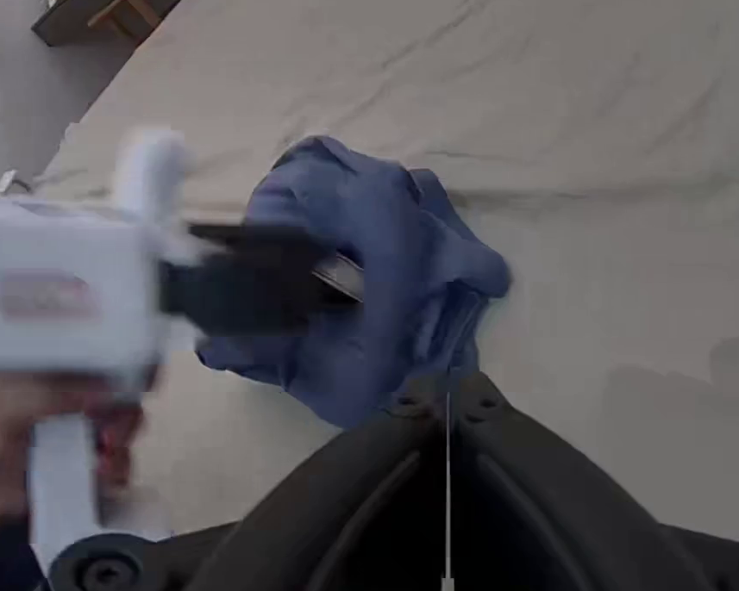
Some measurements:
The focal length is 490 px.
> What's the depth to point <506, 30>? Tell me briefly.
Point <506, 30> lies at roughly 40.3 cm from the camera.
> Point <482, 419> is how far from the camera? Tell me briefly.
Point <482, 419> has a depth from the camera of 9.0 cm.
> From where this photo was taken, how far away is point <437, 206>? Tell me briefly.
Seen from the camera, point <437, 206> lies at a depth of 33.6 cm.
